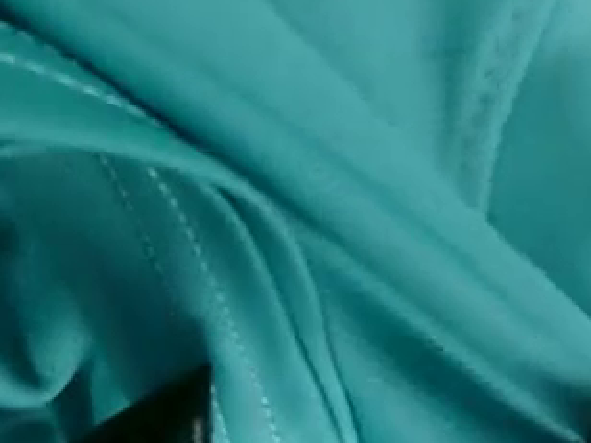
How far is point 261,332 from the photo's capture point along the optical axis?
0.418 ft

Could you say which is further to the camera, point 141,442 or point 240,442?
point 240,442

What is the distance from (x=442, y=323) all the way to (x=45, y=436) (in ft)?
0.203

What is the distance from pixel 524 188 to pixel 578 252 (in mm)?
12

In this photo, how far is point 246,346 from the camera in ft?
0.421

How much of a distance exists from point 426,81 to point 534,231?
28 mm

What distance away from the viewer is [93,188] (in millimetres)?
124

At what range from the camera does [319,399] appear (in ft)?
0.429

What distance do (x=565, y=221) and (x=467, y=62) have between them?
28 mm

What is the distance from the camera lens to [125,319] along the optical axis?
0.128 metres

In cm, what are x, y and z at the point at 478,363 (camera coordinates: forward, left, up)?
(13.0, -2.8, -2.2)

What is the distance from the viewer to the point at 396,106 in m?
0.124

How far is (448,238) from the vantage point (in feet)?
0.407

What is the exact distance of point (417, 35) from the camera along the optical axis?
121 mm

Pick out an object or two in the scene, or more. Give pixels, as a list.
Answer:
- teal shirt (223,102)

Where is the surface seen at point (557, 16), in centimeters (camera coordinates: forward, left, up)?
(12.1, -3.6, 2.8)
